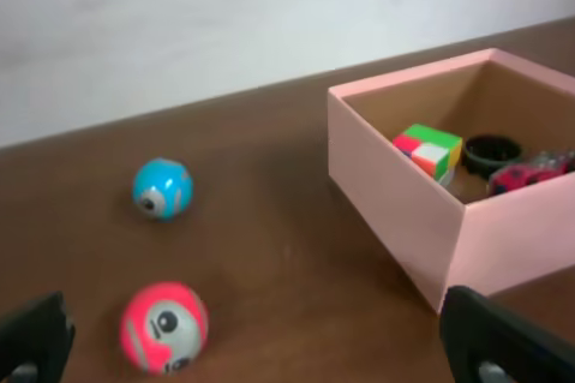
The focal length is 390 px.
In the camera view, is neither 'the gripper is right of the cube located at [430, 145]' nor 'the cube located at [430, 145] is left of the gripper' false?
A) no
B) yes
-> A)
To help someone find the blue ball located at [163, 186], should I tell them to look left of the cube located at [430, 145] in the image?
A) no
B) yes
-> B)
